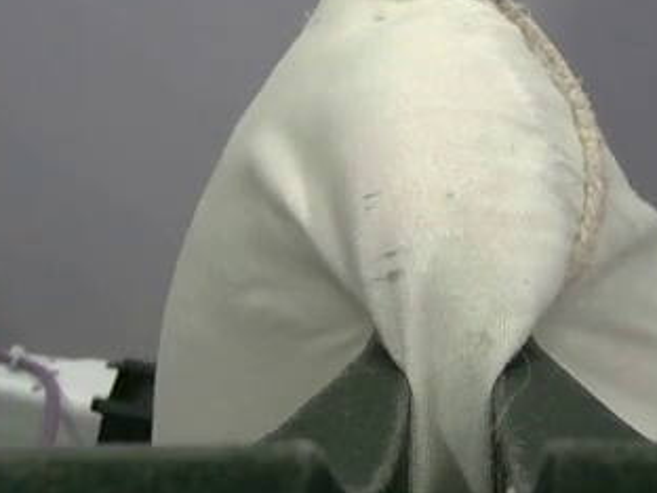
Could you estimate how far the point at <100, 17> is from the camera in millimetres? Answer in a sentence. The range from the camera to the point at <100, 17> is 777 mm.
Distance, the point at <123, 192> to the point at <100, 17> in millimetres? Answer in a sentence. The 3D distance between the point at <123, 192> and the point at <100, 17> comes to 167 mm.
Depth estimate for the point at <45, 169>, please. [millimetres] Answer in a sentence. In this image, the depth of the point at <45, 169> is roughly 829 mm.
